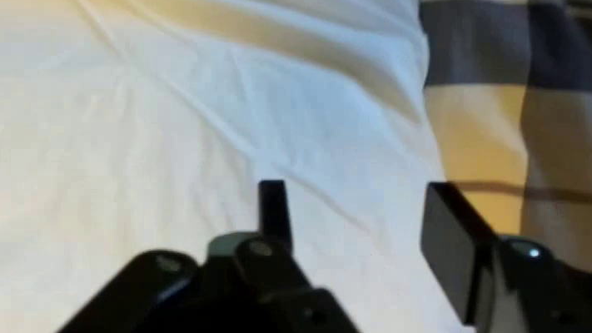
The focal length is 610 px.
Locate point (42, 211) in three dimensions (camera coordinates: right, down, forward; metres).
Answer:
(-0.127, 0.022, 0.297)

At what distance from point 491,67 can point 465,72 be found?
18mm

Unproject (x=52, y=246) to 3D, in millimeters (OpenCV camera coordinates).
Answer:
(-121, 40, 294)

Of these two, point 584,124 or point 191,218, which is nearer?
point 191,218

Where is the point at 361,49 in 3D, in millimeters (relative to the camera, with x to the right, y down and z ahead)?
(36, -65, 342)

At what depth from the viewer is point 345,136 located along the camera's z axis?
1.104 feet

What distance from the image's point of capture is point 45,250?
0.963 feet

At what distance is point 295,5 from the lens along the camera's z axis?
1.114 feet

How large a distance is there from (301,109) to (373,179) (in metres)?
0.05

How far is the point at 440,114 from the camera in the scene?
0.43 m

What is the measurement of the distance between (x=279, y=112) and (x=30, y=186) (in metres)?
0.14

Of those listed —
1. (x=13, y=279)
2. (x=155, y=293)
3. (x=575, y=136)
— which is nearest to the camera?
(x=155, y=293)

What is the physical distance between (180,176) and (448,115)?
20.2 centimetres

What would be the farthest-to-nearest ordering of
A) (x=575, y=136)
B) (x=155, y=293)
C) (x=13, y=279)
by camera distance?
1. (x=575, y=136)
2. (x=13, y=279)
3. (x=155, y=293)

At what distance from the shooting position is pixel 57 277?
29.1cm

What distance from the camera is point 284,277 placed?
11.7 centimetres

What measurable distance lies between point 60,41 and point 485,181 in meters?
0.28

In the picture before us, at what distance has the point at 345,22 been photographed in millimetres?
344

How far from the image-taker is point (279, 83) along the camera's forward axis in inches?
13.34

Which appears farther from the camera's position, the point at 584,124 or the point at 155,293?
the point at 584,124

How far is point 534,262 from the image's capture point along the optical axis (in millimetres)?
126

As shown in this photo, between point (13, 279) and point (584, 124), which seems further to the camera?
point (584, 124)

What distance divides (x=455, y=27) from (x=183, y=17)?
19.2 centimetres
